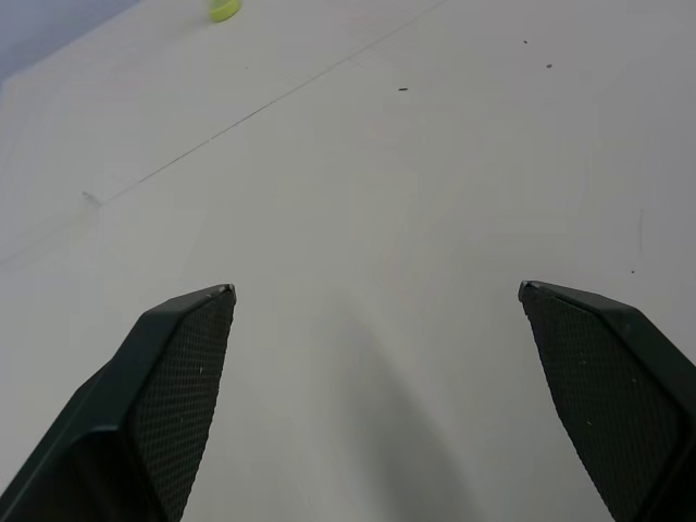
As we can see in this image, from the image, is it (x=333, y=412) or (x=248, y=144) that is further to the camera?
(x=248, y=144)

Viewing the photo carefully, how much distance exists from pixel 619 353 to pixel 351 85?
273 mm

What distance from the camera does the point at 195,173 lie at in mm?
303

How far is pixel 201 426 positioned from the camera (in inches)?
3.09

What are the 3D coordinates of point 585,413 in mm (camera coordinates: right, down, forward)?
(44, 27, 76)

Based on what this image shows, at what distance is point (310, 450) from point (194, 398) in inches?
3.80

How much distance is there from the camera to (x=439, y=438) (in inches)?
5.84

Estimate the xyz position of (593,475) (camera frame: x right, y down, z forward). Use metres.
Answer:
(0.044, 0.038, 0.074)

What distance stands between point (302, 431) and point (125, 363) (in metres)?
0.11

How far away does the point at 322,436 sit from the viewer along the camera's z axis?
0.16 meters

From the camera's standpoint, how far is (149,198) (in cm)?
30.5

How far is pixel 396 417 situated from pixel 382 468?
0.02 metres

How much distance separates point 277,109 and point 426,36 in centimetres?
11.9

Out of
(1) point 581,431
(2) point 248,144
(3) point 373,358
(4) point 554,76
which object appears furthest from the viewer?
(2) point 248,144

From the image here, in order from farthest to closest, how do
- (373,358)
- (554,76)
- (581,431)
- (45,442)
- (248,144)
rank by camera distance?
(248,144), (554,76), (373,358), (581,431), (45,442)

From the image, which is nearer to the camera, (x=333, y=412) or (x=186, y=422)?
(x=186, y=422)

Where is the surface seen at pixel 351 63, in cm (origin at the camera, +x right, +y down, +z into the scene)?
(0.7, -14.7, 31.6)

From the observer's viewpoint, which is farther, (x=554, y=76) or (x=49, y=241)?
(x=49, y=241)

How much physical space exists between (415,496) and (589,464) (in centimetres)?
8.0

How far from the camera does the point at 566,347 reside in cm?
8.3

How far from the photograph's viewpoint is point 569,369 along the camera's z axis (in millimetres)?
82

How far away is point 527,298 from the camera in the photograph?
9.9cm

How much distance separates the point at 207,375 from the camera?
0.08 meters
